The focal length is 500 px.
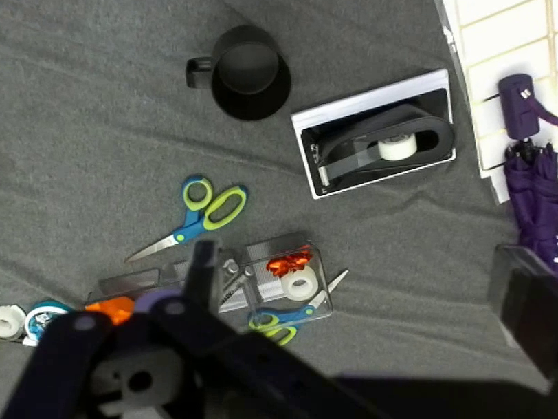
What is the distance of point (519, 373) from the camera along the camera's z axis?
0.943 m

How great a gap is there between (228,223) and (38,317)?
33.3 cm

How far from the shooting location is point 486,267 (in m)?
0.804

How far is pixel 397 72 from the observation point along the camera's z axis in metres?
0.625

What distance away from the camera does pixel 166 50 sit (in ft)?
1.906

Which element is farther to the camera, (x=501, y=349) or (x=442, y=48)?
(x=501, y=349)

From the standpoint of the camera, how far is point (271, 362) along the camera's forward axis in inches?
3.53

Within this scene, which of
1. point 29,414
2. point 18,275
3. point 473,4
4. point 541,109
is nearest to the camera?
point 29,414

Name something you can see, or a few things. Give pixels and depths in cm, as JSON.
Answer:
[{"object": "white roll", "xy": [16, 320], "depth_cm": 76.5}, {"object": "worktop", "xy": [68, 130], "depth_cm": 61.9}]

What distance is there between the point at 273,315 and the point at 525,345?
0.669m

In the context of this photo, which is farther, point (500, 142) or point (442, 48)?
point (500, 142)

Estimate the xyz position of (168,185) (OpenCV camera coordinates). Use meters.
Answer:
(-0.148, -0.032, 0.672)

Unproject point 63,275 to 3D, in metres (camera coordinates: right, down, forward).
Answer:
(-0.316, 0.097, 0.732)

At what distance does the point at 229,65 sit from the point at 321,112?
0.435 feet

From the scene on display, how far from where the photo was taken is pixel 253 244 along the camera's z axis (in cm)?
73.5

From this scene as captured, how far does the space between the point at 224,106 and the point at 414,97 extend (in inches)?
9.78

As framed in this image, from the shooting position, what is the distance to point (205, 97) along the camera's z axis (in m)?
0.615

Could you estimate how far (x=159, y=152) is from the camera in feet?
2.120
